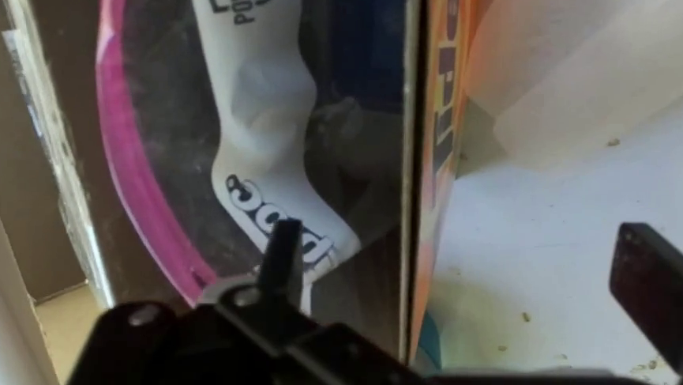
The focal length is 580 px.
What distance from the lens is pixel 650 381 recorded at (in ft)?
1.425

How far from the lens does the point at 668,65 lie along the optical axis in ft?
1.022

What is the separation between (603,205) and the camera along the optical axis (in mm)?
368

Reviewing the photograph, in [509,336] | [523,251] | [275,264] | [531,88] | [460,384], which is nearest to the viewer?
[460,384]

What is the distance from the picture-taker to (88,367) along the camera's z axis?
9.5 centimetres

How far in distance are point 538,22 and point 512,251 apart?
0.162 m

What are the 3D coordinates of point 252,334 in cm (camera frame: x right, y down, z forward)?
(-1.6, 2.5, 10.5)

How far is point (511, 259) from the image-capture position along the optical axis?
0.410m

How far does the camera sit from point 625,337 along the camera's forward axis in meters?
0.419

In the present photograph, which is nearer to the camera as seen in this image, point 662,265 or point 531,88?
point 662,265

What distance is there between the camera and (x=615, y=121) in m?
0.336

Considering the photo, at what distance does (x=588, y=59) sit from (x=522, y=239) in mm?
132

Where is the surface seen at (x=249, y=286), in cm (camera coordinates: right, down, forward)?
(-1.9, 1.9, 11.9)

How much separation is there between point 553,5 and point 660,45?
0.060 metres

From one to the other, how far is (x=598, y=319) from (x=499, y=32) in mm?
224

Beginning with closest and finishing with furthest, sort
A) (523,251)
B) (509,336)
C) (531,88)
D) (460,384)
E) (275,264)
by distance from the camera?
(460,384) → (275,264) → (531,88) → (523,251) → (509,336)

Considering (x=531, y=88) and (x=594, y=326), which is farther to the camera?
(x=594, y=326)

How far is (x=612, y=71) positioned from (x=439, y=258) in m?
0.177

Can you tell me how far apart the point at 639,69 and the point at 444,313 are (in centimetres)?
23.1

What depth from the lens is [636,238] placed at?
147 millimetres

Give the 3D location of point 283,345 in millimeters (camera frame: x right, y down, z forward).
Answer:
(-10, 25, 97)

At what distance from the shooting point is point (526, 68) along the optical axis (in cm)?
33.5

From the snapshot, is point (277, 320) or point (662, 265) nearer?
point (277, 320)
